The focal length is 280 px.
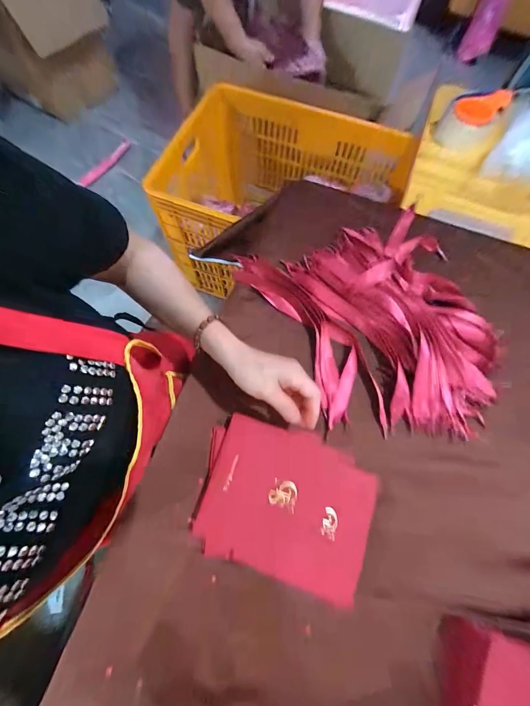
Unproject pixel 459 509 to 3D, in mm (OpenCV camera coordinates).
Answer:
(245, 197, 347)

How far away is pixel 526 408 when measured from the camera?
1.286ft

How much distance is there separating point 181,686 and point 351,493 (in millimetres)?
270

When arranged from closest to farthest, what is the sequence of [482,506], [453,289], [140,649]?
1. [140,649]
2. [482,506]
3. [453,289]

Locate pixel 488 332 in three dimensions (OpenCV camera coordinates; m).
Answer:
(0.320, -0.029, 0.395)

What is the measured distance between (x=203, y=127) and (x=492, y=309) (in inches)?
44.95

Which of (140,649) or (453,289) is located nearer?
(140,649)

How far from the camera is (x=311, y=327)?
0.424 meters

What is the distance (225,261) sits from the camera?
72.8 centimetres

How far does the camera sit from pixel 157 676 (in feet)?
0.952

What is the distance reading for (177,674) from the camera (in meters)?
0.291

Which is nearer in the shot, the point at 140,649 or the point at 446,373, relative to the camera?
the point at 140,649

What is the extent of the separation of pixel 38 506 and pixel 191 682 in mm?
284

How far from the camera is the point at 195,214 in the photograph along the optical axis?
0.673 meters

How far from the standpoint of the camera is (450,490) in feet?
1.167

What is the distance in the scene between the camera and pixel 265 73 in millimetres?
943

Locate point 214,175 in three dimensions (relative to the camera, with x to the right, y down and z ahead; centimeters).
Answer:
(-23.3, -81.6, 126.7)

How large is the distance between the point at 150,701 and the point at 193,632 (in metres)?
0.075

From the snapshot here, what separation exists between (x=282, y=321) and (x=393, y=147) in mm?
799

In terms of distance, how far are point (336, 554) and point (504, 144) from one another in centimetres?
84.0

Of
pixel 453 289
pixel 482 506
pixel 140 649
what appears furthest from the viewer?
pixel 453 289

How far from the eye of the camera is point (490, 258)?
1.581 ft

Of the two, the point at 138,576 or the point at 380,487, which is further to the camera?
the point at 380,487
